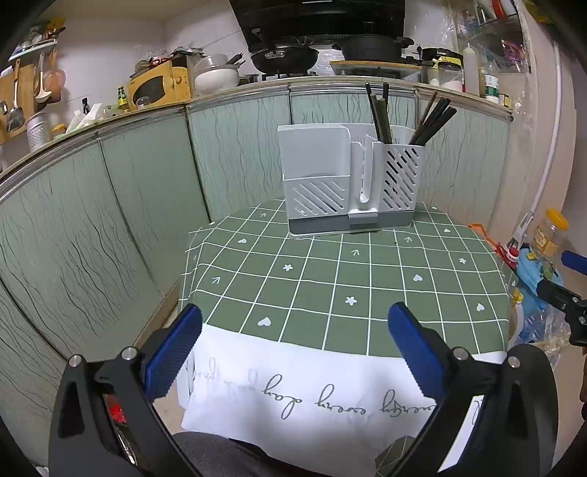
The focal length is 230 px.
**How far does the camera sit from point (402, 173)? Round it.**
14 inches

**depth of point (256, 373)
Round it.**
9 inches

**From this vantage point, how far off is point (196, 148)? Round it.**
37 inches

